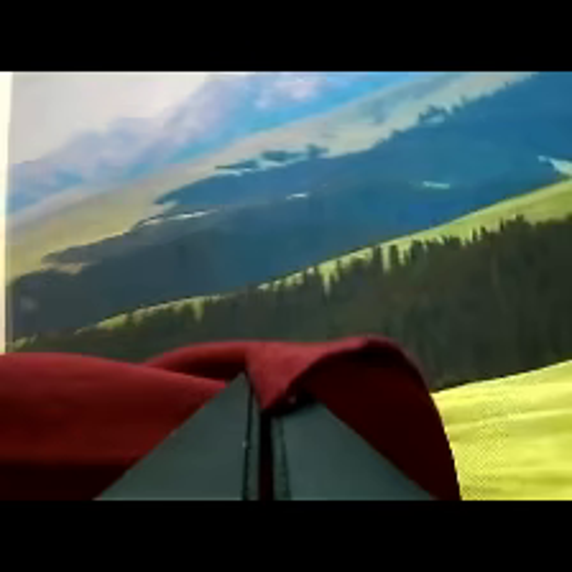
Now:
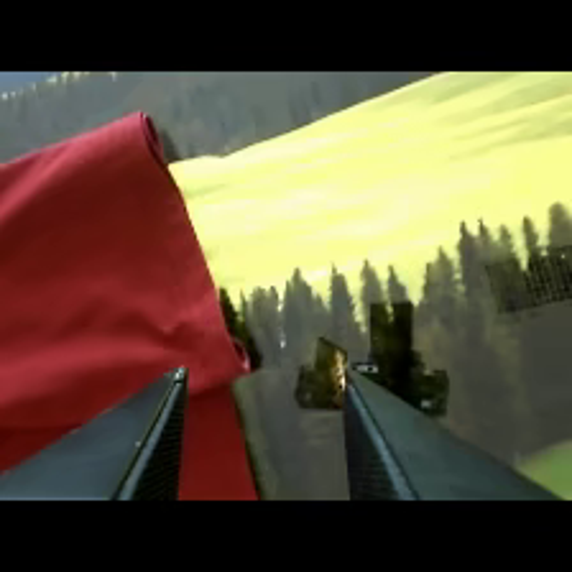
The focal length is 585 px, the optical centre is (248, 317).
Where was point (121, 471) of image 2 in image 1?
on the gripper
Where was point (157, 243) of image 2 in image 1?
hidden
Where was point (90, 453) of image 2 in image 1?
on the gripper
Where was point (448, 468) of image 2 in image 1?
on the gripper
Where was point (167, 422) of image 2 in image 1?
on the gripper
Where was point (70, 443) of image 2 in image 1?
on the gripper
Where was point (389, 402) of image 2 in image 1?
on the gripper
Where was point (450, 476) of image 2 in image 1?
on the gripper
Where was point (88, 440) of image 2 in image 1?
on the gripper
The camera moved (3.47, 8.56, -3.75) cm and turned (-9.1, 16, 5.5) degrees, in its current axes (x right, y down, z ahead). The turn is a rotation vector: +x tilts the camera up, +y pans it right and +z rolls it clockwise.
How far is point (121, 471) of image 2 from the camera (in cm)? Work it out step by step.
Same point in image 1: it moves with the camera, so can't triangulate
Depth ≈ 11.0 cm
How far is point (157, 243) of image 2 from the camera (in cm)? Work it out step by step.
Same point in image 1: hidden, so can't triangulate
Depth ≈ 38.9 cm
